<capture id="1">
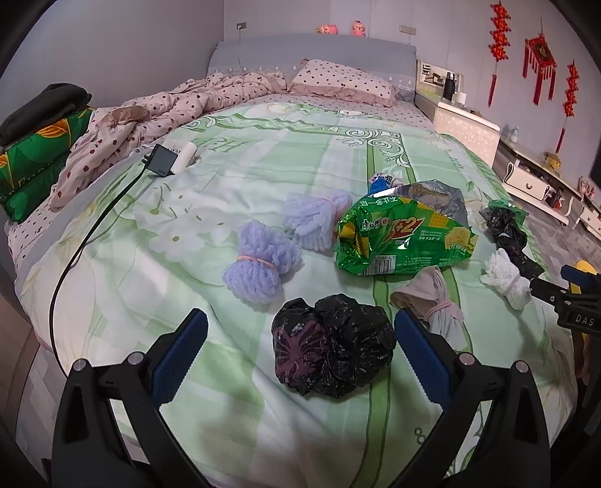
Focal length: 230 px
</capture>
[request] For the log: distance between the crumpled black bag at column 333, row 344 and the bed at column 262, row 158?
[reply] ~41.2 centimetres.
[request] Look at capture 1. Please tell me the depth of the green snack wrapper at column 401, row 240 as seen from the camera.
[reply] ~20.7 centimetres.
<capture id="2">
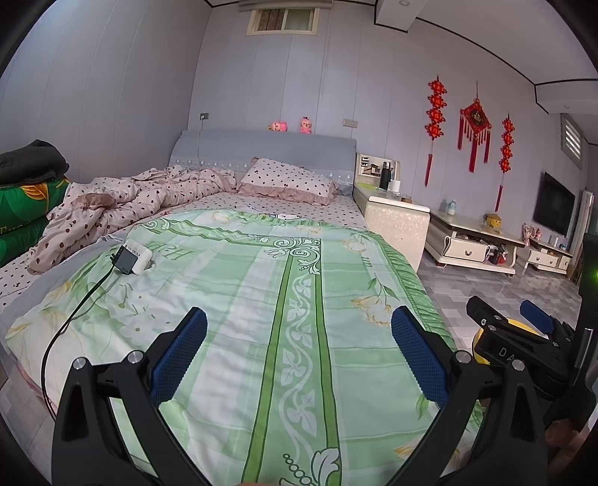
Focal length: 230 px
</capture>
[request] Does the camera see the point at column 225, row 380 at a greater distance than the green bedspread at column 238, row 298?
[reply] No.
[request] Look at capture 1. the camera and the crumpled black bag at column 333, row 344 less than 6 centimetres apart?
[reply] No.
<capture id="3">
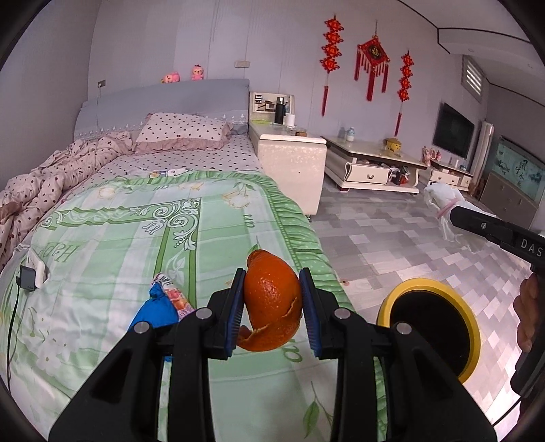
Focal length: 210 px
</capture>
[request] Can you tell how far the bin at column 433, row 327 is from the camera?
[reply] ~34.9 centimetres.
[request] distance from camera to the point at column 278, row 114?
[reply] ~177.0 centimetres.
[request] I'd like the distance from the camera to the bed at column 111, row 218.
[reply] ~53.5 centimetres.
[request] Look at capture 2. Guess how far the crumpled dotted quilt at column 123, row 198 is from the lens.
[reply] ~96.4 centimetres.
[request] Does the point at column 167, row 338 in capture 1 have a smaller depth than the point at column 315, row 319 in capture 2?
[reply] Yes.
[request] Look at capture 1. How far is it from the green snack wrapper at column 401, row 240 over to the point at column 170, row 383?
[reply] ~21.1 centimetres.
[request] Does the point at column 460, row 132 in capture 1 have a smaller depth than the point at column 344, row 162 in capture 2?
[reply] Yes.
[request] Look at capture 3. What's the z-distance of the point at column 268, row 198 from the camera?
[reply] ~65.9 centimetres.
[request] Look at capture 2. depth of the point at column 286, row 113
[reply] ~223.8 centimetres.
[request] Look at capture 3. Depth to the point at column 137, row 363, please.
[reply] ~4.4 centimetres.
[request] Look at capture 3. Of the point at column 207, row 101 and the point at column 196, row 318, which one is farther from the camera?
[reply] The point at column 207, row 101.
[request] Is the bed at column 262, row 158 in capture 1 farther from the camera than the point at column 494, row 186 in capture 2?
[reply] No.
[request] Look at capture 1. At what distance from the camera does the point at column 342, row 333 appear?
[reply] ~12.6 centimetres.
